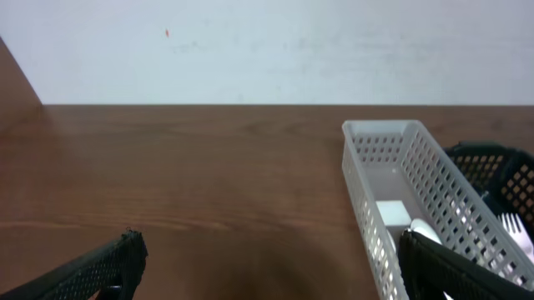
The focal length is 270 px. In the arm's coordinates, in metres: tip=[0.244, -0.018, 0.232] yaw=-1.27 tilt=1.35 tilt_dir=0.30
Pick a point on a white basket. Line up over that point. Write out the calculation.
White basket: at (399, 167)
Spot straight below the gripper: below the picture
Offset right in the picture ≈ 0.230 m
Offset up in the picture ≈ 0.298 m
Picture right, in the arm's axes = (cos(yaw), sin(yaw)) = (cos(-1.27), sin(-1.27)) = (0.296, -0.955)
Picture up, in the arm's axes = (-sin(yaw), cos(yaw)) = (0.955, 0.296)
Move = offset right × picture right + offset up × picture up = 0.230 × (0.296, -0.955) + 0.298 × (0.955, 0.296) = (0.353, -0.131) m
New position = tip + move = (0.244, -0.018) + (0.353, -0.131) = (0.597, -0.149) m
Distance to move = √(0.353² + (-0.131)²) = 0.377 m
Lined up before the move (within 0.02 m)? 0.377 ≥ 0.02, so no
